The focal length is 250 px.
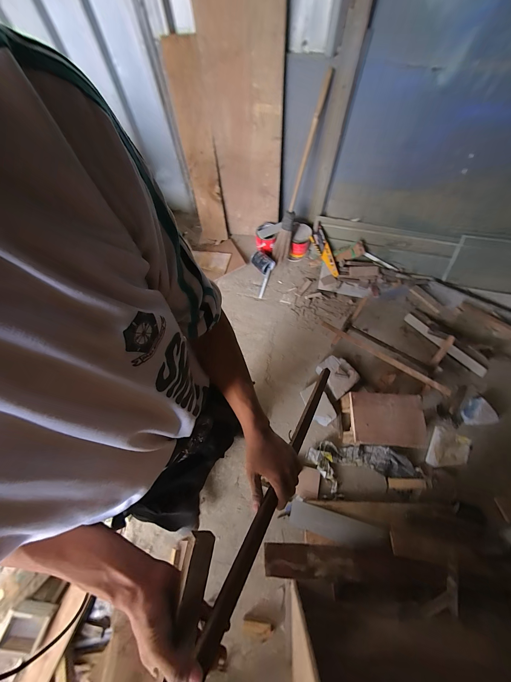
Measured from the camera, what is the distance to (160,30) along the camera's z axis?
1.059m

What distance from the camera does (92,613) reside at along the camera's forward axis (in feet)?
3.565

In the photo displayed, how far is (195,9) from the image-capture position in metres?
0.962

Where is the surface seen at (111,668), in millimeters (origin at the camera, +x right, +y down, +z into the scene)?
(-538, 1222, 948)

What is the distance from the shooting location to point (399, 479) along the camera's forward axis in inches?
49.03

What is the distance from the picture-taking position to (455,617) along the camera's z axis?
3.285 ft

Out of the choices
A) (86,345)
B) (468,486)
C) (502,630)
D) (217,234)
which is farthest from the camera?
(217,234)

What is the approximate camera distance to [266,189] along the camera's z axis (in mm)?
1562

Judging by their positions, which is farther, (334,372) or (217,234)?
(217,234)

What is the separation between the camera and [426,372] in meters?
1.310

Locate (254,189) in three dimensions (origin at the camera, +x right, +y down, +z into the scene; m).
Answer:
(-0.008, -0.933, 1.563)

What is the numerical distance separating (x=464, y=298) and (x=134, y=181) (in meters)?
1.991

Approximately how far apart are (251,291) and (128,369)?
1549mm

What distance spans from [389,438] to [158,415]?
119.0cm

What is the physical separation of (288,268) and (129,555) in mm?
1691

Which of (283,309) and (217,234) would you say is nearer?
(283,309)

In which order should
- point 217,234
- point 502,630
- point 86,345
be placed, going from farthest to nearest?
point 217,234
point 502,630
point 86,345

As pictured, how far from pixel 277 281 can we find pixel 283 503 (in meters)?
1.479

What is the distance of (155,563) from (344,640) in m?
1.265

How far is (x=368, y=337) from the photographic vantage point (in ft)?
4.776

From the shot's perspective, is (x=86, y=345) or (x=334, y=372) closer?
(x=86, y=345)

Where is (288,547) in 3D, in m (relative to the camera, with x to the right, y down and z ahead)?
(0.134, 0.848, 1.046)

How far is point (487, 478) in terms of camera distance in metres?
1.206
